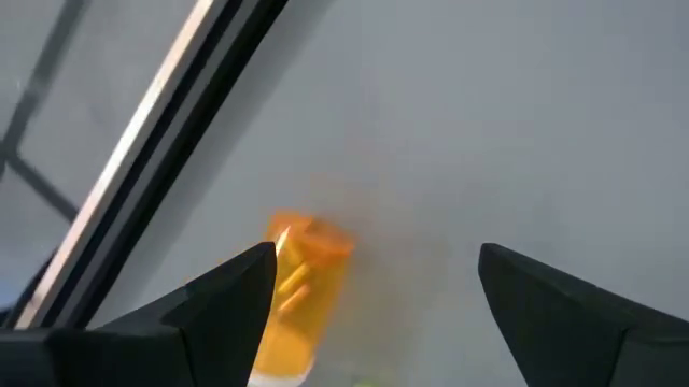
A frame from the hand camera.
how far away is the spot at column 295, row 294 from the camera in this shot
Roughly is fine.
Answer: 7 inches
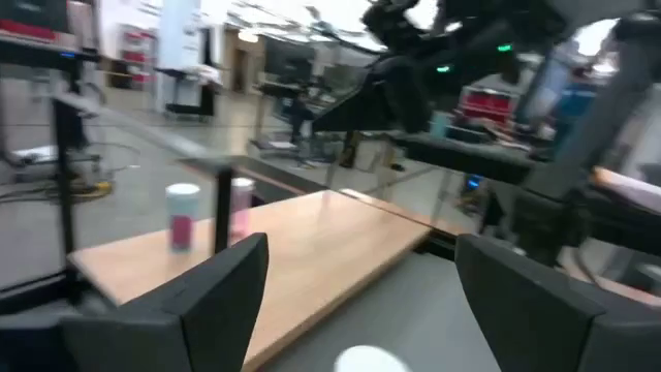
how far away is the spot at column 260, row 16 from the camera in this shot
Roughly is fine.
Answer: 176 inches
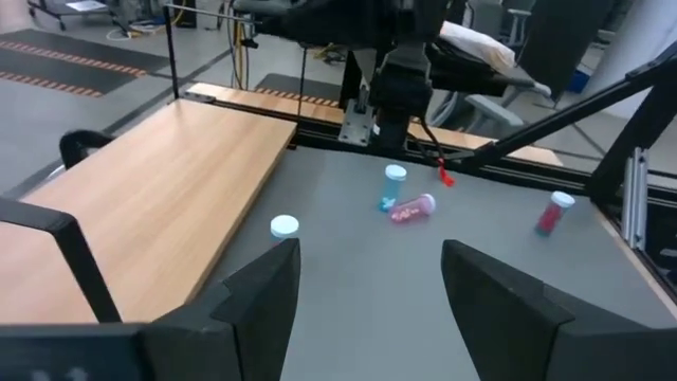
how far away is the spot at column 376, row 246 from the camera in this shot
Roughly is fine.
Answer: 16 inches
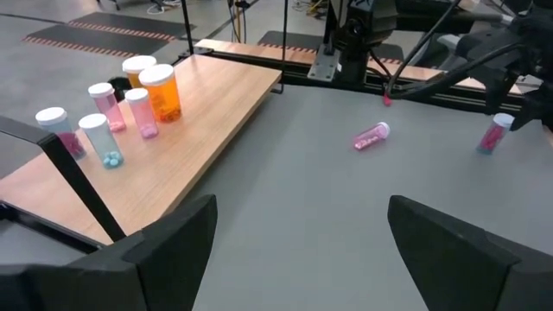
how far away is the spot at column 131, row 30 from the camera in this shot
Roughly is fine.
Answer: 118 inches
